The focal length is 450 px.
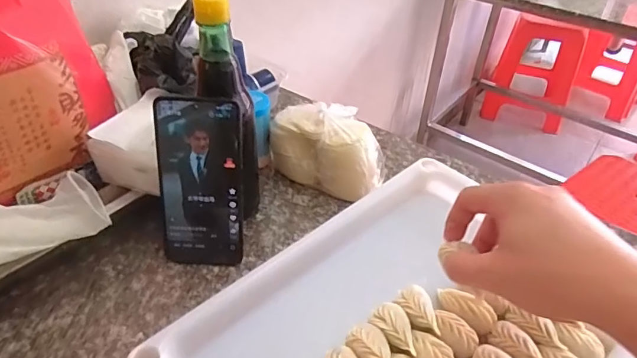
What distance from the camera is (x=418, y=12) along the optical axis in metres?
1.347

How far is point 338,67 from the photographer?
115.1 centimetres

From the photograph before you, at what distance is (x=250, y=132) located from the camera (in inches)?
17.61

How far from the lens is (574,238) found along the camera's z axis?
25.6 cm

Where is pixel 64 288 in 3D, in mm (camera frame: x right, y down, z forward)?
(-241, 104, 425)

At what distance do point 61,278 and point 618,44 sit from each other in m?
2.693

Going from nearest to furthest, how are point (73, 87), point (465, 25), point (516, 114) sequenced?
point (73, 87) < point (465, 25) < point (516, 114)

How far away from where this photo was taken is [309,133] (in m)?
0.516

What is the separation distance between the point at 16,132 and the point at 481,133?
1.970m

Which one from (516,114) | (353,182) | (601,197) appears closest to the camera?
(353,182)

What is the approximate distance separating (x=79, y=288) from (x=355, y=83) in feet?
3.122

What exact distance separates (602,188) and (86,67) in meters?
1.028

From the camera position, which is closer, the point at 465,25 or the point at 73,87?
the point at 73,87

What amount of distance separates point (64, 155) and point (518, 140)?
6.379 ft

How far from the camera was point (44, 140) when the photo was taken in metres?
0.428

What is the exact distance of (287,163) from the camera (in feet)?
1.794

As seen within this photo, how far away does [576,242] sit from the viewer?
25.5 centimetres

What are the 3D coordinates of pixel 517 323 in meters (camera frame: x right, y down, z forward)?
(0.163, 0.119, 0.368)

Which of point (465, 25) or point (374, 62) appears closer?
point (374, 62)

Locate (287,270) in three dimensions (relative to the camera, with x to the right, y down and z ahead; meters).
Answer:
(-0.028, 0.083, 0.407)

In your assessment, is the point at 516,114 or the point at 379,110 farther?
the point at 516,114

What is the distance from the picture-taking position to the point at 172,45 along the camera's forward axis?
1.657 feet

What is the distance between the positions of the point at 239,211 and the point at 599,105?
226.0 cm
